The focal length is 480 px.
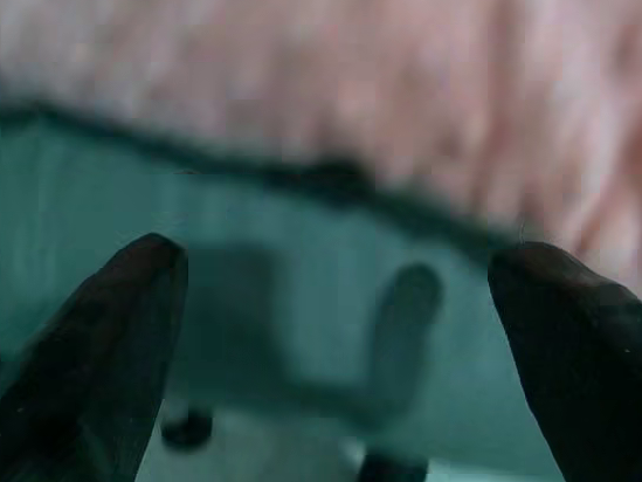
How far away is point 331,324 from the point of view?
0.16 meters

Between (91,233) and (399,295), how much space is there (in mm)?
114

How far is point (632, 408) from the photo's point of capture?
64mm

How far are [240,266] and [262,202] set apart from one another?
2.4cm

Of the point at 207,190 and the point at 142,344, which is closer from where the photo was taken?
the point at 142,344

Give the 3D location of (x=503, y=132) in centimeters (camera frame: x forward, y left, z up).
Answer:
(11.0, -4.2, 2.5)

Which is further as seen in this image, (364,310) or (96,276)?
(364,310)

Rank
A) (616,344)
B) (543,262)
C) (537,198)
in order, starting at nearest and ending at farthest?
(616,344) → (543,262) → (537,198)

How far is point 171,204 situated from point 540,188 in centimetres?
11.6

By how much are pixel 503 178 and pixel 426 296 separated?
0.05 m

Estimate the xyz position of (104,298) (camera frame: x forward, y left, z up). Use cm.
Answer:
(7.1, 3.3, -0.9)

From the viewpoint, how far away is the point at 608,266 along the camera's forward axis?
111 millimetres

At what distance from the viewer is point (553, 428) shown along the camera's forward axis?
0.08 meters

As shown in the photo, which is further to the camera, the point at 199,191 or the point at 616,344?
the point at 199,191

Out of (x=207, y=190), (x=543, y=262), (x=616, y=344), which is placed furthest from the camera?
(x=207, y=190)

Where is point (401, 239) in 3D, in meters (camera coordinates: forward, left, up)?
(0.148, -0.025, 0.001)

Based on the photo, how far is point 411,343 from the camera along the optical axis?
159 mm

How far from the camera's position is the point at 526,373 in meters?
0.09

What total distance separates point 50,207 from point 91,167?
0.03m

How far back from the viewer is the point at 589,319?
0.07 metres

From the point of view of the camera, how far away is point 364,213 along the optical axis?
149 mm

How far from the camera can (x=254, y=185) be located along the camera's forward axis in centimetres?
15.7

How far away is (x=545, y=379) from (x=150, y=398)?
69 millimetres
